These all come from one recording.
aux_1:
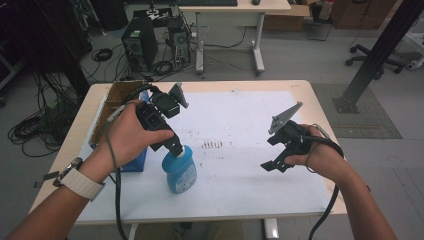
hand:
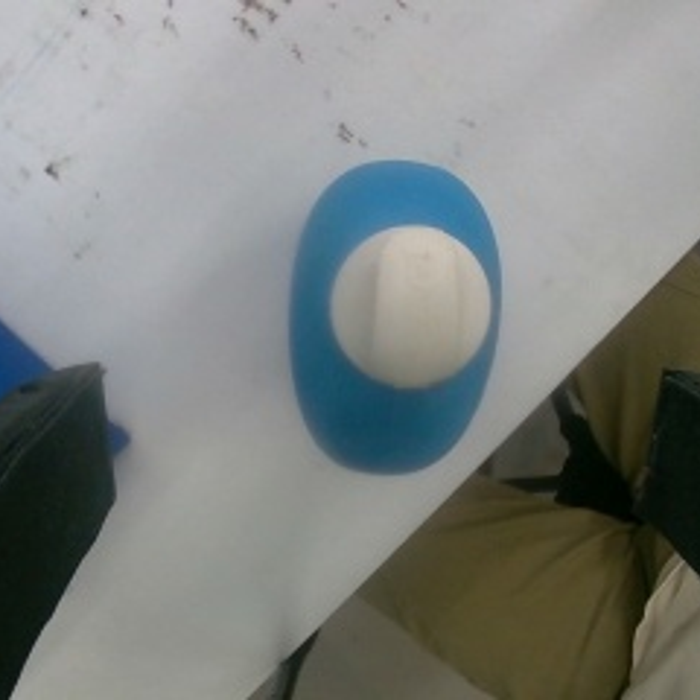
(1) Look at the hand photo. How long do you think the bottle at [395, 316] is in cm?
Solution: 7.9 centimetres.
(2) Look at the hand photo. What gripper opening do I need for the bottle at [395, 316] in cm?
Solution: 4.6 centimetres.
